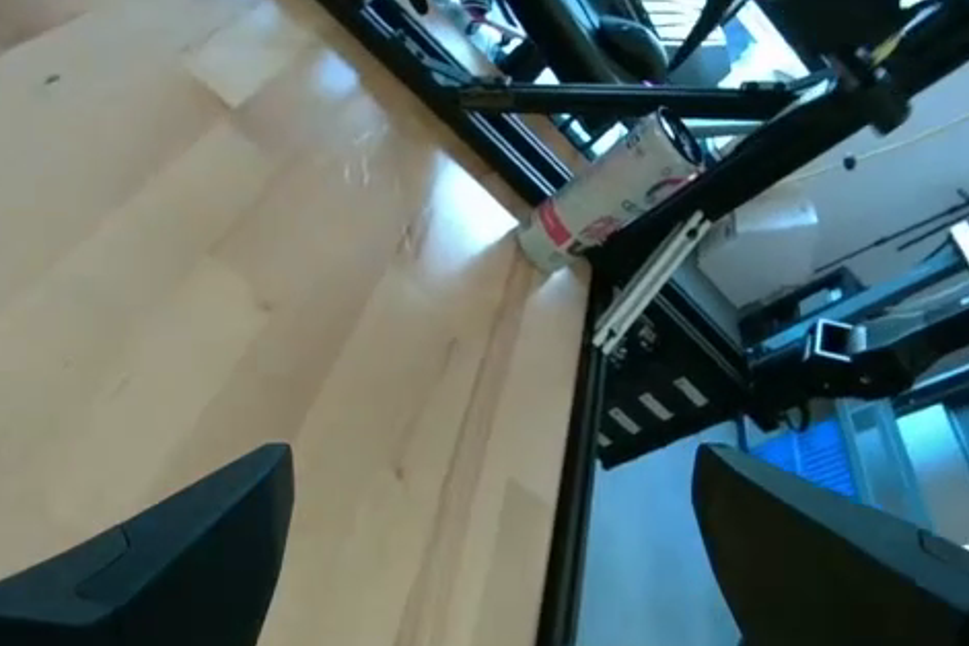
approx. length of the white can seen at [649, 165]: 159 mm
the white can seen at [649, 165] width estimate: 55 mm
